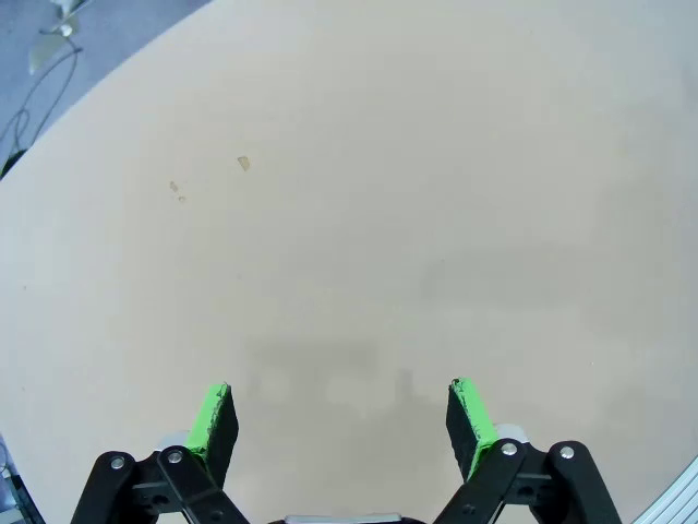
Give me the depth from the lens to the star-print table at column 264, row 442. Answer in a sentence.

No star-print table in view, so I can't say.

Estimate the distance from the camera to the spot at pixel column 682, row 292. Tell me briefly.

Roughly 8.9 inches.

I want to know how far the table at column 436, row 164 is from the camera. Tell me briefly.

About 10.2 inches.

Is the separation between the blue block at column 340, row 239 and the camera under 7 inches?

I can't tell, because I don't see any blue block.

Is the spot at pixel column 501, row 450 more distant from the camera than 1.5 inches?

Yep.

